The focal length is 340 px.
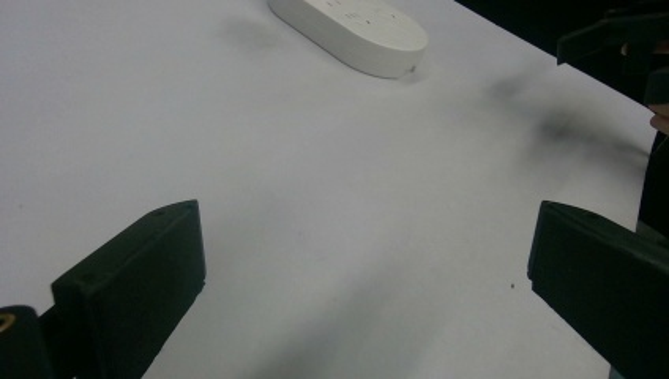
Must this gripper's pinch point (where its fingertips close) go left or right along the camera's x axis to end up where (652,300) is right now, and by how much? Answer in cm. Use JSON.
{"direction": "right", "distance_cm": 4.7}

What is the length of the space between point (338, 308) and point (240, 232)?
6.3 centimetres

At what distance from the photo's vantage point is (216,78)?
0.255m

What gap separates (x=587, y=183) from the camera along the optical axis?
0.300m

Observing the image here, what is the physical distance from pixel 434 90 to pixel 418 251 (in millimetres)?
191

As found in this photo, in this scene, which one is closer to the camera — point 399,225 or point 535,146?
point 399,225

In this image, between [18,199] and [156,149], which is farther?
[156,149]

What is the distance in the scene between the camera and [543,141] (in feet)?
1.075

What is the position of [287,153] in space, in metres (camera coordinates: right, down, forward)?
(-0.031, -0.023, 0.225)

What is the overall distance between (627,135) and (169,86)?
18.67 inches

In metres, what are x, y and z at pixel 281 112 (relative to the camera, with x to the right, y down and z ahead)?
(-0.039, -0.056, 0.249)

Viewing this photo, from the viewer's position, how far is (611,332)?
0.223ft

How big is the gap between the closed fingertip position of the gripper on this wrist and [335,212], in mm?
92

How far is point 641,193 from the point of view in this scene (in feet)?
1.042

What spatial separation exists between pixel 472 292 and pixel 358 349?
7.8 centimetres

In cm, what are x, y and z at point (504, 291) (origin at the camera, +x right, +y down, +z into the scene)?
(10.0, 6.0, 20.1)

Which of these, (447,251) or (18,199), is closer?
(18,199)

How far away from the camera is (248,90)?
0.255 metres

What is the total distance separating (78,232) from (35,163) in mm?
50

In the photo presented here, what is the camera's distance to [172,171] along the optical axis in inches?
7.55

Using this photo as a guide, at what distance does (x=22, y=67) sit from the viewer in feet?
0.691

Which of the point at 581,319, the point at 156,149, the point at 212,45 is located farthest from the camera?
the point at 212,45

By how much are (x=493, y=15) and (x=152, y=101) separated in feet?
1.962

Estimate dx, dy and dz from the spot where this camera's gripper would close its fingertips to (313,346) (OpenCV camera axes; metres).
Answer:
(-0.019, 0.063, 0.039)

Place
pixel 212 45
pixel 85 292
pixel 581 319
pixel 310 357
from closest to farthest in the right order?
pixel 85 292 < pixel 581 319 < pixel 310 357 < pixel 212 45

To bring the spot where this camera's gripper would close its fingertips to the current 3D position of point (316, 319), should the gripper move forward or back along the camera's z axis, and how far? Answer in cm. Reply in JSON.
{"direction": "forward", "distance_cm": 4.7}

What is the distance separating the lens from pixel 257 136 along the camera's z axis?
0.228 meters
